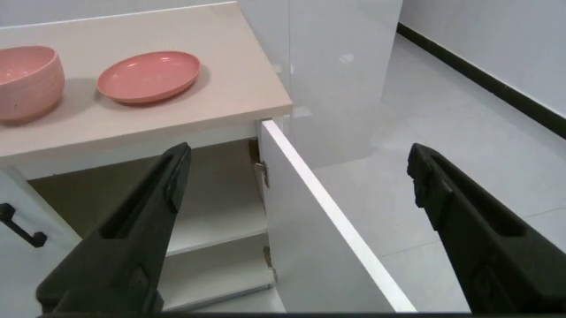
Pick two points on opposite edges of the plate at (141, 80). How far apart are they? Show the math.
Physical span: about 16.2 cm
Edge pixels: (99, 91), (200, 65)
Apparent span = sqrt((200 - 99)^2 + (91 - 65)^2) = 104 px
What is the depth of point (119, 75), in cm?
49.8
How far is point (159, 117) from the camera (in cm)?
41.7
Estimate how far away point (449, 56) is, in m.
1.78
